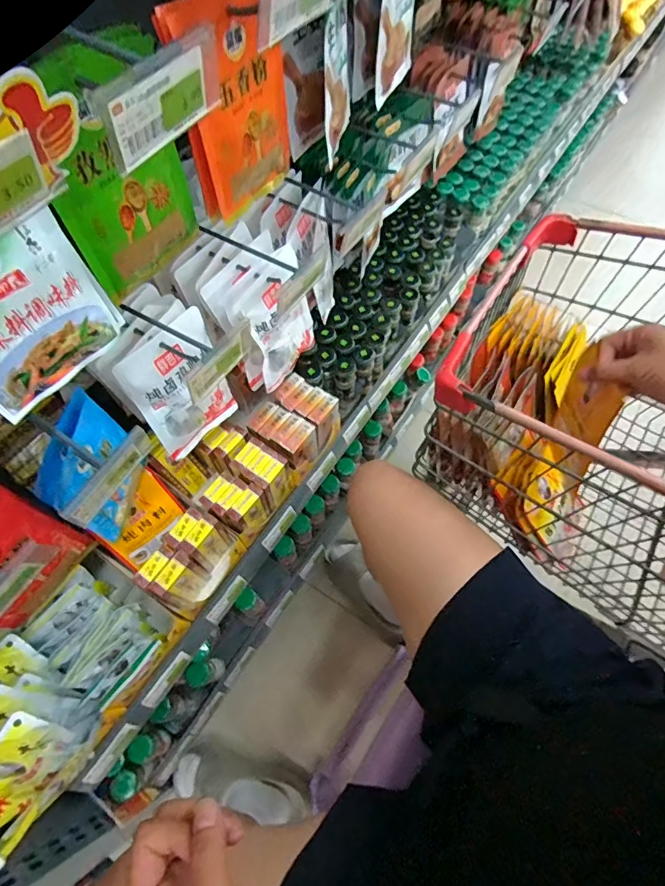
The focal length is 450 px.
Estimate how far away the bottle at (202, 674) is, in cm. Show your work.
Endpoints: (184, 678), (225, 668)
Real span ≈ 7.4 cm
Span in the image = √((225 - 184)² + (678 - 668)²) = 42 px
Depth = focal length · real span / span in the image = 450 · 7.4 / 42 = 79.3 cm
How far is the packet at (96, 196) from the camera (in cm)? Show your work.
Endpoints: (70, 39), (129, 295)
Real span ≈ 21.4 cm
Span in the image = √((129 - 70)² + (295 - 39)²) = 263 px
Depth = focal length · real span / span in the image = 450 · 21.4 / 263 = 36.6 cm
